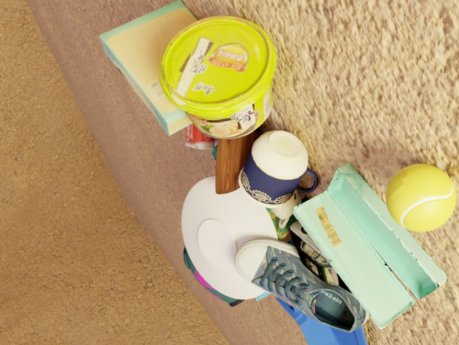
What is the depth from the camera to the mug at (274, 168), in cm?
71.8
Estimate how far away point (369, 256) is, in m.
0.587
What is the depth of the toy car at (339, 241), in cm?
75.5
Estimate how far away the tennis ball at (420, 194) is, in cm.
48.7
